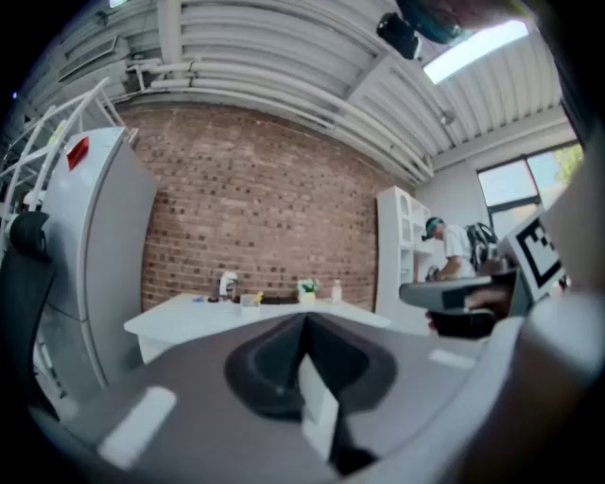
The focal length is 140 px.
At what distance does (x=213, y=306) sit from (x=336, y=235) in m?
1.09

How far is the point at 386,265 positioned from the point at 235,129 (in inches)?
76.16

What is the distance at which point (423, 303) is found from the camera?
12.4 cm

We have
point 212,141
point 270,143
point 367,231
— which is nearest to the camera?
point 212,141

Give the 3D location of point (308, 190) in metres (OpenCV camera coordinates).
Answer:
(0.047, -0.466, 1.230)

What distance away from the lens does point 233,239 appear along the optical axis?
3.104 feet

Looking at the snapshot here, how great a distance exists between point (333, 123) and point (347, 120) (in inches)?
6.50

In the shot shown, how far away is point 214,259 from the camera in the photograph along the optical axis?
882 mm

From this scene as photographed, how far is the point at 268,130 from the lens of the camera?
1.14 meters

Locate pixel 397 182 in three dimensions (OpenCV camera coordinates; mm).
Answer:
(1472, -934, 1900)

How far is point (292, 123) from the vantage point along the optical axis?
1253 millimetres

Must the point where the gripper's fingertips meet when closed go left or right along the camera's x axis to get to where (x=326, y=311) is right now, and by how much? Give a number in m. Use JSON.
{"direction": "right", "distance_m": 0.134}

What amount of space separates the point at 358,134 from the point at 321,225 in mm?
1247

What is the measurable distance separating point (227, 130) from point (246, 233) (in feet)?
3.16

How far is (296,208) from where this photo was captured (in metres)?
1.17

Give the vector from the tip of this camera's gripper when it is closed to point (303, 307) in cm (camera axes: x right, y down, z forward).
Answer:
(-0.4, 37.0, 76.3)

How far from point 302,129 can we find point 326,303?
1.69 metres

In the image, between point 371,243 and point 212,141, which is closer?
point 212,141

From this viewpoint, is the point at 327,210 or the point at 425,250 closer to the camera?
the point at 327,210

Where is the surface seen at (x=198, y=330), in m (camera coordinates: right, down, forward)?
(-0.397, 0.333, 0.415)

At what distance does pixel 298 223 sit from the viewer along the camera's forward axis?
115.6cm

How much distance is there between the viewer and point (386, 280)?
1295 mm

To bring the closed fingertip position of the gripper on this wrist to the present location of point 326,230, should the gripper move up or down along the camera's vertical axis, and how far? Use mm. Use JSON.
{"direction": "up", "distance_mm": 163}

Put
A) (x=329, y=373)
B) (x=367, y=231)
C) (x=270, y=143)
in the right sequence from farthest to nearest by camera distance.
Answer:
(x=367, y=231)
(x=270, y=143)
(x=329, y=373)

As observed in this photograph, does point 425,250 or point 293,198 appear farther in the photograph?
point 425,250

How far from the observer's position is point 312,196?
123.8 cm

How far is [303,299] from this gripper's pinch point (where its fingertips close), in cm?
90.9
